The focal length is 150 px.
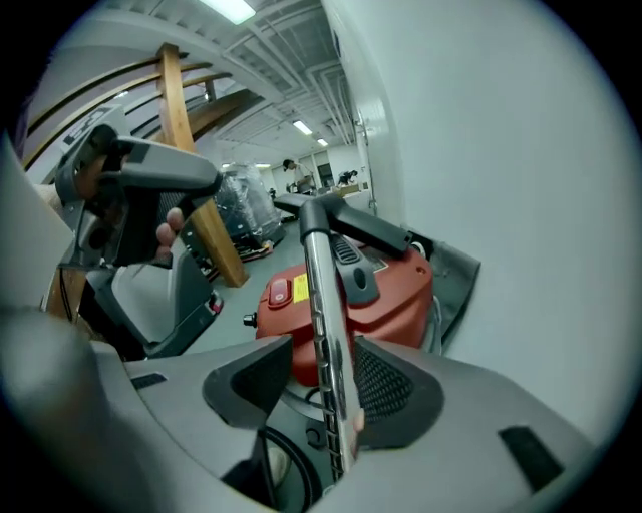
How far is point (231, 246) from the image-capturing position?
1.14 metres

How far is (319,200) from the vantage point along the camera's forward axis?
193mm

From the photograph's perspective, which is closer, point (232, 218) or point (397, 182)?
point (397, 182)

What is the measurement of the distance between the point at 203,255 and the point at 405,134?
76.28 inches

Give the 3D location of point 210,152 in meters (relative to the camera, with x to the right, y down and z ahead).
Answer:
(-2.728, -2.627, 2.790)

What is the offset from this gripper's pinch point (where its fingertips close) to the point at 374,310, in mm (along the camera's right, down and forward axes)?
(60, -3, 31)

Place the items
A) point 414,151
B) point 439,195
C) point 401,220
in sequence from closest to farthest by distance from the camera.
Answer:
point 439,195, point 414,151, point 401,220

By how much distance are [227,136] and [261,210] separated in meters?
3.21

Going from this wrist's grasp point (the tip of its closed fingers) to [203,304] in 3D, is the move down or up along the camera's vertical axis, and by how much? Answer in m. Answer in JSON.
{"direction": "down", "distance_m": 0.247}

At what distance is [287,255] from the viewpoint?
1.56 meters

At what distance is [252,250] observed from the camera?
171.1 centimetres

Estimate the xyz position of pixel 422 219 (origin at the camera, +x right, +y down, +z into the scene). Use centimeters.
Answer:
(30.6, -11.5, 39.2)

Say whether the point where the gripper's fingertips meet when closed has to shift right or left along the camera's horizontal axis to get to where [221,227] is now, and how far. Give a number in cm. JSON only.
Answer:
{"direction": "left", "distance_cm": 77.6}

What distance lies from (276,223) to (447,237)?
2015 millimetres

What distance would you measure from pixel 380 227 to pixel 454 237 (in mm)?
193

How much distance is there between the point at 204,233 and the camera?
3.145 feet

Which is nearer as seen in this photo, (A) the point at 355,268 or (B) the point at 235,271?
(A) the point at 355,268

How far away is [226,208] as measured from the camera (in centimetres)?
145.9

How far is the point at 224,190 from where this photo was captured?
4.425 feet

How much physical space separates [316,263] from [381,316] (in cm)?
8.0

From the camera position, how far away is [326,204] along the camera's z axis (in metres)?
0.20

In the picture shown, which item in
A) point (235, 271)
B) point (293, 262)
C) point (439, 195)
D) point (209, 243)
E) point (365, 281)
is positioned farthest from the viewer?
point (293, 262)

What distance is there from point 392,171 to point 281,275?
2.299 feet

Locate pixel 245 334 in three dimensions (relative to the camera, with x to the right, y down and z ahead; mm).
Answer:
(-409, 414, 725)

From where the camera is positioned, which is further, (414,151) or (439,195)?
(414,151)

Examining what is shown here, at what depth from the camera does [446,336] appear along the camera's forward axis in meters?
0.24

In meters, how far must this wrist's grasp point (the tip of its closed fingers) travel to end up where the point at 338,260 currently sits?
0.08
